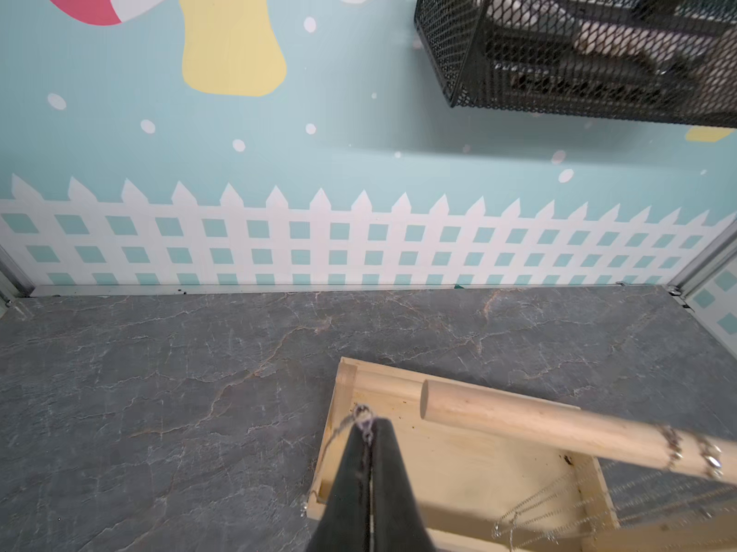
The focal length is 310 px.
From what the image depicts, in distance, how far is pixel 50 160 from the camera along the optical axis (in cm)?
35.3

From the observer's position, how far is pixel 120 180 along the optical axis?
0.379m

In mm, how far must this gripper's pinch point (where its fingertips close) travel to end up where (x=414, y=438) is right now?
309

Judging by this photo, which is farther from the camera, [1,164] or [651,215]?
[651,215]

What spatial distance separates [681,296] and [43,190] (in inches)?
43.31

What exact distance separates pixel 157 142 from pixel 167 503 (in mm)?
362

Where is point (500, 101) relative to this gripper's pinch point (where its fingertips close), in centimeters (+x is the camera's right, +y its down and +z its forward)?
(9.0, -15.9, 11.0)

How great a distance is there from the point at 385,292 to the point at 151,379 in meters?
0.340

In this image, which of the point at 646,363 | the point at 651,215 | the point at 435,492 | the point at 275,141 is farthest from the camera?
the point at 651,215

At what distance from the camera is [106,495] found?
0.301 meters

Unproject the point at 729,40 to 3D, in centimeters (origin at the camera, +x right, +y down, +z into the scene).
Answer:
(23.5, -14.4, 19.8)

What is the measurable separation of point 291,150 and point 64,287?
41.2 centimetres

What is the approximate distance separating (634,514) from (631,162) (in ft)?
1.406

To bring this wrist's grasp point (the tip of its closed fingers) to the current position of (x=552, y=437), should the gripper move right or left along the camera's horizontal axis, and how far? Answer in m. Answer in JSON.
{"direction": "right", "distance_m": 0.086}

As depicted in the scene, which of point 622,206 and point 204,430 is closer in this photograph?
point 204,430

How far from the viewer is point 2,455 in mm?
311

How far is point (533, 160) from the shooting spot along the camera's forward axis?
1.427 ft

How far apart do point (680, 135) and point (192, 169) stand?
2.195 feet

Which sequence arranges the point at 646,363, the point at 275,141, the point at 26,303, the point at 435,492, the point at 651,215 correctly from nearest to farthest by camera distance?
1. the point at 435,492
2. the point at 275,141
3. the point at 26,303
4. the point at 646,363
5. the point at 651,215

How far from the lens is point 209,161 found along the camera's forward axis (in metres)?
0.379

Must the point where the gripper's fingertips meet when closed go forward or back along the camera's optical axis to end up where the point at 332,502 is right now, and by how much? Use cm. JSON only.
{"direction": "back", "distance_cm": 3.0}

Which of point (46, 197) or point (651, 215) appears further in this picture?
point (651, 215)

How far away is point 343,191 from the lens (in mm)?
430

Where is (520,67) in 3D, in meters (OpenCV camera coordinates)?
(0.096, -0.124, 0.193)

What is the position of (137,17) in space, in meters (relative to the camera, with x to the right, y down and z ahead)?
(-0.218, -0.229, 0.282)

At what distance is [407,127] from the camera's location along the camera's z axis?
15.09 inches

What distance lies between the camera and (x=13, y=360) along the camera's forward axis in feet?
1.220
